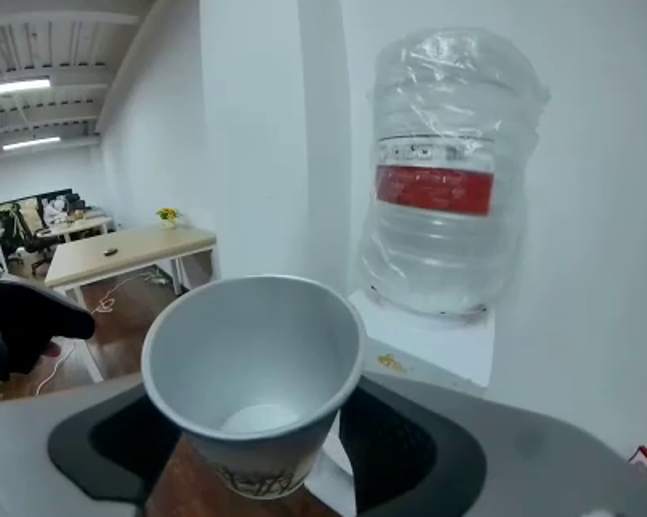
(1) So which is further, pixel 386,109 or the cup at pixel 252,378? If it isn't there, say "missing".
Solution: pixel 386,109
(2) Pixel 292,88 or pixel 268,372: which one is farther away from the camera?
Solution: pixel 292,88
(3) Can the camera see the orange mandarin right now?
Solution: Nope.
(4) Is pixel 309,124 farther from the camera than pixel 401,162, or is it the other way around?
Solution: pixel 309,124
